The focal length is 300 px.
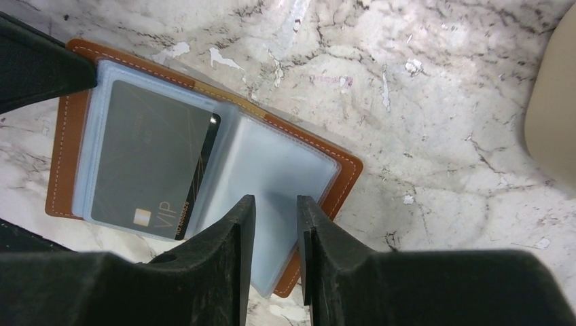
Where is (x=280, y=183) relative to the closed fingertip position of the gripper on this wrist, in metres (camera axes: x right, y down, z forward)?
(0.001, -0.008, 0.011)

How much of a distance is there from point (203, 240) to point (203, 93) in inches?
3.49

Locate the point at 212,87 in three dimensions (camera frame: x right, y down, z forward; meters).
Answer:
(-0.041, -0.041, 0.156)

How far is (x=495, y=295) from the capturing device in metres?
0.03

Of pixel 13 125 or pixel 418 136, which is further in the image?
pixel 13 125

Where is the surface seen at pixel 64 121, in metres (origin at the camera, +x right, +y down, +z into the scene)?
(-0.114, -0.022, 0.147)

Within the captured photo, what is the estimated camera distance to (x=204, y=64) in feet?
0.51

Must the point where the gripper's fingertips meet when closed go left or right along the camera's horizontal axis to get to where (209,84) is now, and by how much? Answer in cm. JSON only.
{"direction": "left", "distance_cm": 3.6}

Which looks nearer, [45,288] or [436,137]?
[45,288]

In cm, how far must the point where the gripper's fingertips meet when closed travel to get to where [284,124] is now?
4.1

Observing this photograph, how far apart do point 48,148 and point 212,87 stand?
0.404 feet

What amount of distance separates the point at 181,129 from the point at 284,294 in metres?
0.12

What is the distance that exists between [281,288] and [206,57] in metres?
0.14

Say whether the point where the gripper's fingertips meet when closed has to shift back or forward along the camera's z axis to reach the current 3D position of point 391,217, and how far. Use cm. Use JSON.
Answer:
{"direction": "forward", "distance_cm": 2.6}

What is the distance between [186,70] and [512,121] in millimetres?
172

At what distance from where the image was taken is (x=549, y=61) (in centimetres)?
12.9

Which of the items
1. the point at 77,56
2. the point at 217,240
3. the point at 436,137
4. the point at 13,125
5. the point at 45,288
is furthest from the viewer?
the point at 13,125

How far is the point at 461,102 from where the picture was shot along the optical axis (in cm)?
14.8

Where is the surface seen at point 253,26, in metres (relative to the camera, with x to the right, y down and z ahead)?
(-0.019, -0.069, 0.147)

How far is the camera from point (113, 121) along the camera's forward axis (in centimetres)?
14.6

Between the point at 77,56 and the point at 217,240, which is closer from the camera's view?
the point at 217,240

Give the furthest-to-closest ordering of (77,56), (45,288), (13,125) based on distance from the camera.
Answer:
(13,125)
(77,56)
(45,288)

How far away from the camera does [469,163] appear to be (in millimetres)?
158

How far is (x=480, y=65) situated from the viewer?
5.54 inches

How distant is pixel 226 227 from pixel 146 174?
0.08 metres

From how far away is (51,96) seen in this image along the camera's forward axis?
0.13 metres

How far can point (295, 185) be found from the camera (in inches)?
6.20
